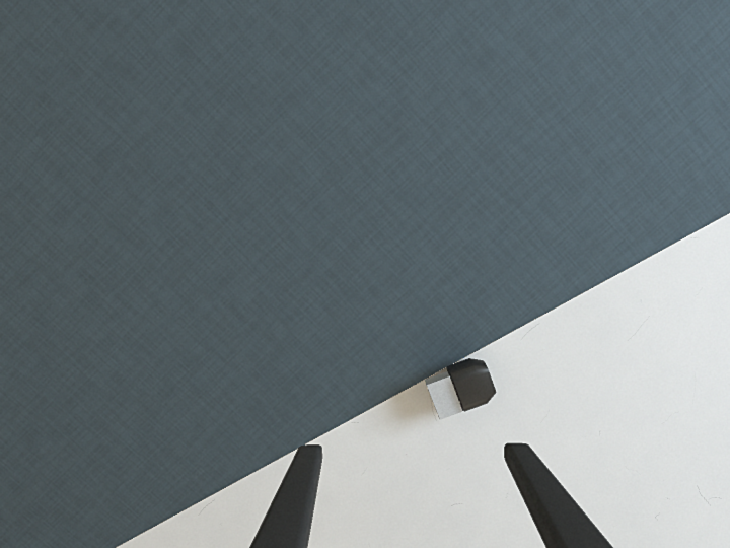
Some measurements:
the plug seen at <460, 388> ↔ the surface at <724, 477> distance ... 6 inches
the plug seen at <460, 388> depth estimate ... 10 inches
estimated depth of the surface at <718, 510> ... 11 inches
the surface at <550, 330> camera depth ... 10 inches
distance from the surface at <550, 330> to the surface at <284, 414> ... 5 inches
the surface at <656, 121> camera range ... 10 inches
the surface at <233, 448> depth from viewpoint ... 11 inches
